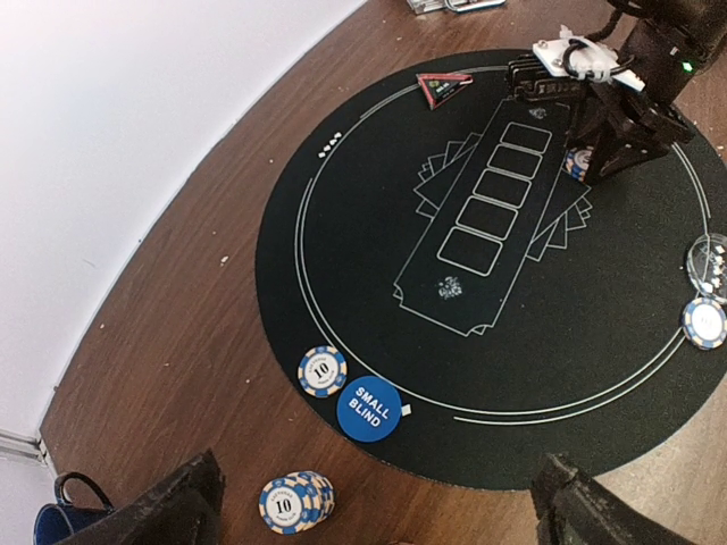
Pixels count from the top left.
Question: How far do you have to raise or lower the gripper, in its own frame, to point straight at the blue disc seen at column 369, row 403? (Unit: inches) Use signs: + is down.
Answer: 4

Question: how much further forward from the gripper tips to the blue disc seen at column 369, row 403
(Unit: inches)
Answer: 6

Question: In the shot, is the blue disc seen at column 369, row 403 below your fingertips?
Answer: no

